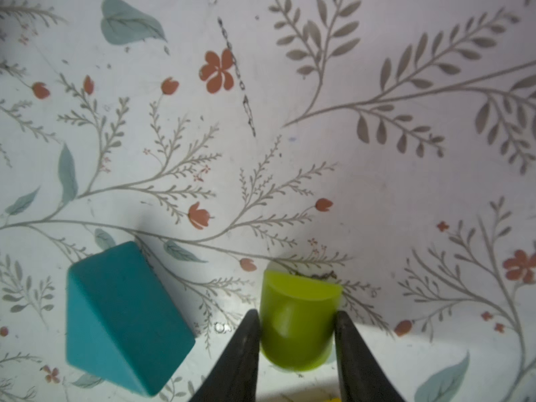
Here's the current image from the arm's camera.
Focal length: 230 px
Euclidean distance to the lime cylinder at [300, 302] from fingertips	1.6 cm
